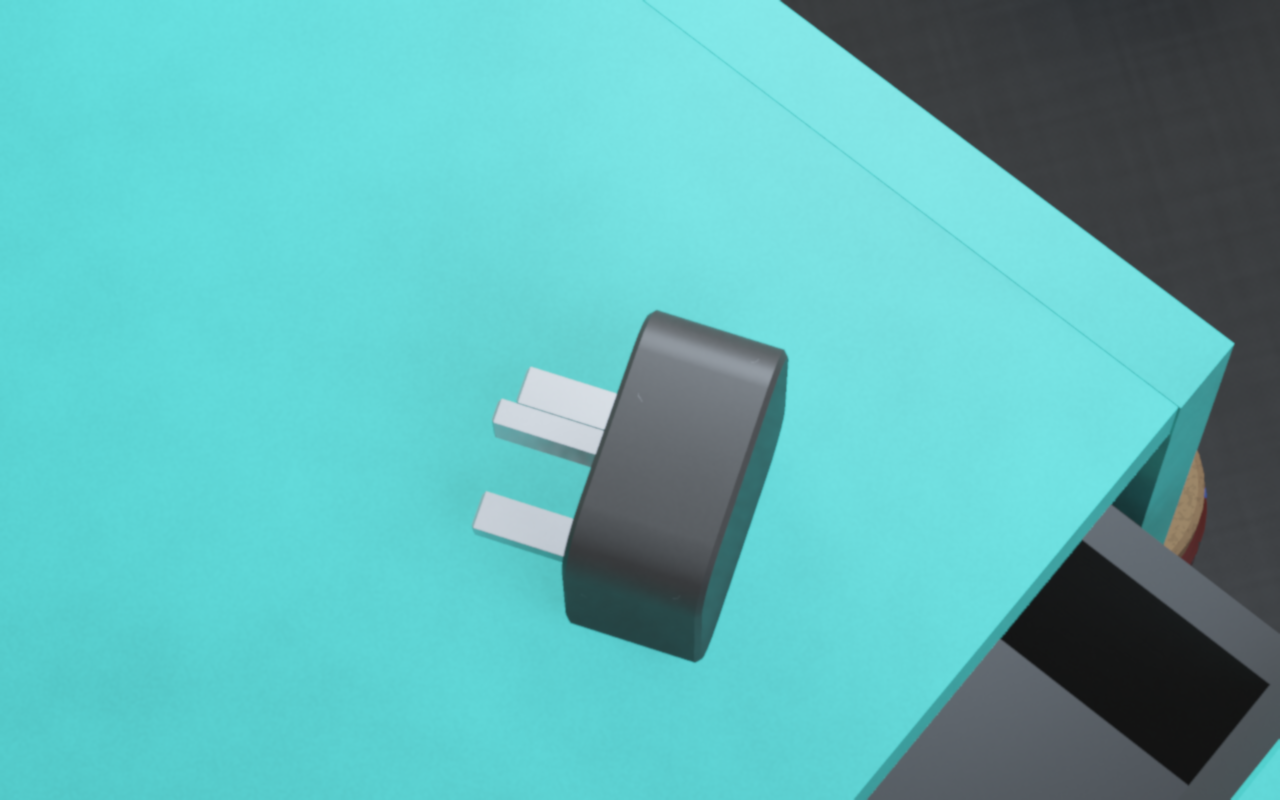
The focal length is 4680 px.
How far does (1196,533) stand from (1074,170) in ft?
0.690

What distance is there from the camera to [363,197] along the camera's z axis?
30.57 inches

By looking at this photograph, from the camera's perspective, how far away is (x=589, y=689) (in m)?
0.750

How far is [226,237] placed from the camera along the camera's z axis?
2.541 feet

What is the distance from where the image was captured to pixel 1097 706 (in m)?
0.875

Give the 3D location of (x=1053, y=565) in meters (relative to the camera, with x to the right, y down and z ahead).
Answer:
(0.067, 0.027, 0.763)

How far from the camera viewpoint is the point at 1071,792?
0.875 meters

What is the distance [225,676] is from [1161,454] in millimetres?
163

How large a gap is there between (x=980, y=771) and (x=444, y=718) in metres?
0.160

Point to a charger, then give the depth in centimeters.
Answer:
(650, 480), 71.4 centimeters

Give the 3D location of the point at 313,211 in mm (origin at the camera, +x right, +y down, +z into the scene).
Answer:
(-54, -31, 776)

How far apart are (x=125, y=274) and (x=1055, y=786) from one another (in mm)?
214

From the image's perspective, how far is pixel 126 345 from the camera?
0.769m

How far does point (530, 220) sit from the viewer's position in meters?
0.775

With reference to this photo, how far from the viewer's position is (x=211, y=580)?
0.756 metres
